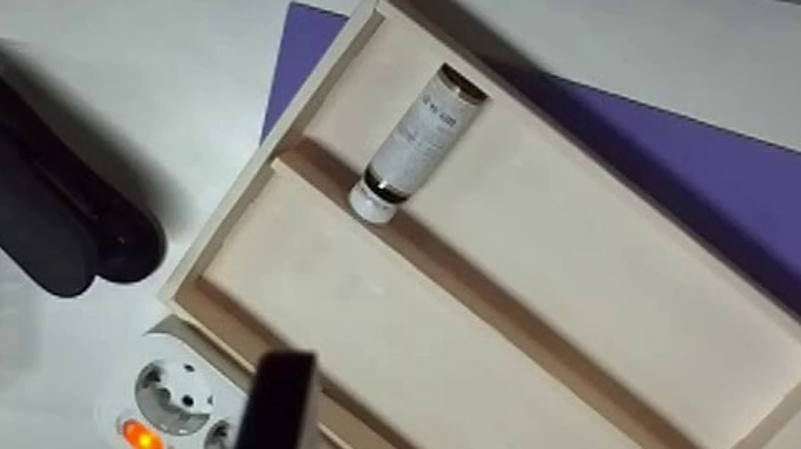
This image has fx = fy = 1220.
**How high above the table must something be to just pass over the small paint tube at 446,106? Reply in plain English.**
It reaches 2.6 centimetres.

